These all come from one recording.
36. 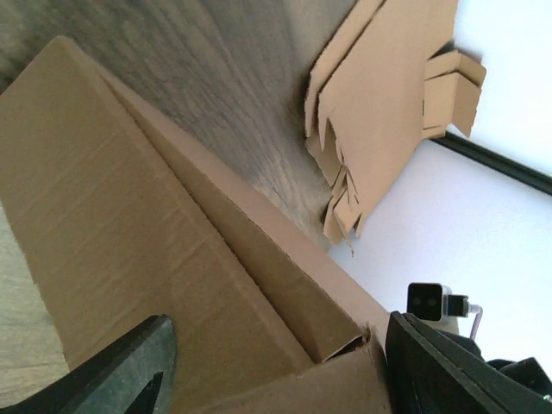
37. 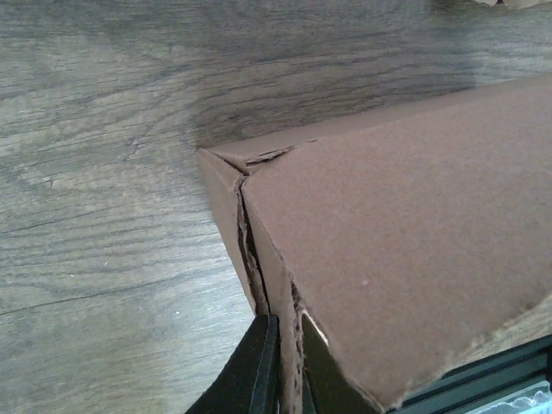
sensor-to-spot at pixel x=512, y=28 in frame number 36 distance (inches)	21.0
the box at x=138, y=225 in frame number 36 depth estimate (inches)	4.4
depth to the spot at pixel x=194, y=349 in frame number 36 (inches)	3.8
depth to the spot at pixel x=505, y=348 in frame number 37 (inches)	15.6
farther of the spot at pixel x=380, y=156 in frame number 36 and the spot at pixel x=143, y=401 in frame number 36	spot at pixel x=380, y=156 in frame number 36
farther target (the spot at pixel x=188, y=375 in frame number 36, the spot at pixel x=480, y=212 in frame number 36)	spot at pixel x=480, y=212 in frame number 36
